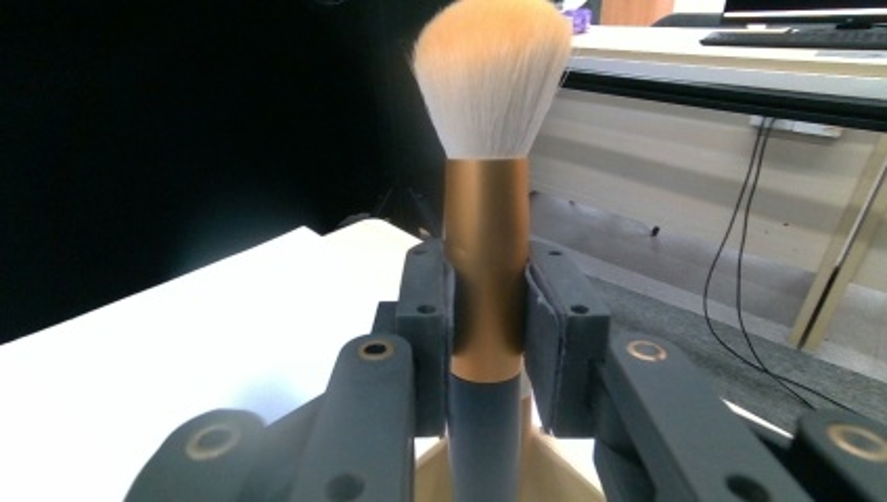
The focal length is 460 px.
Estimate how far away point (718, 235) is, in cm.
123.3
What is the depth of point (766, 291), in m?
1.416
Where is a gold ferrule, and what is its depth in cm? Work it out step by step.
Location: (478, 245)
Edges: (455, 270), (521, 270)
Size in pixels = 521 - 455 = 66 px
Real size ≈ 1.3 cm
Distance = focal length × real size / size in pixels = 460 × 1.3 / 66 = 9.1 cm
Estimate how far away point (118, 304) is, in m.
0.447
